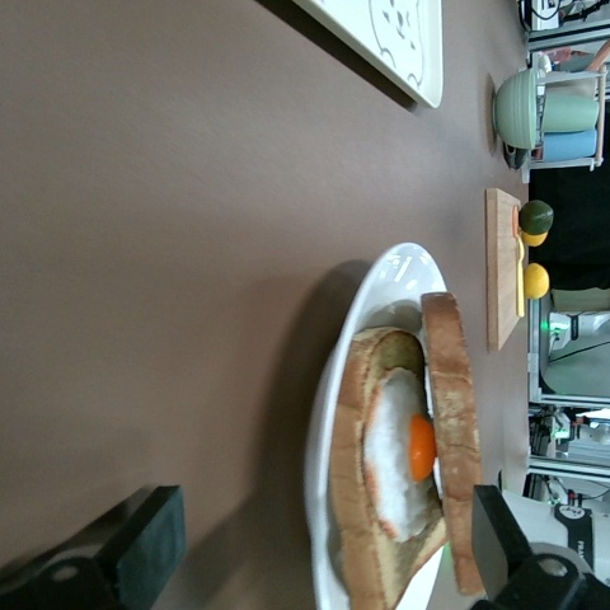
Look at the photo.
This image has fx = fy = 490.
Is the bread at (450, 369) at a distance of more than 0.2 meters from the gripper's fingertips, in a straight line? no
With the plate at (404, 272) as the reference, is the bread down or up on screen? down
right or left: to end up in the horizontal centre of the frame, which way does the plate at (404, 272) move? left
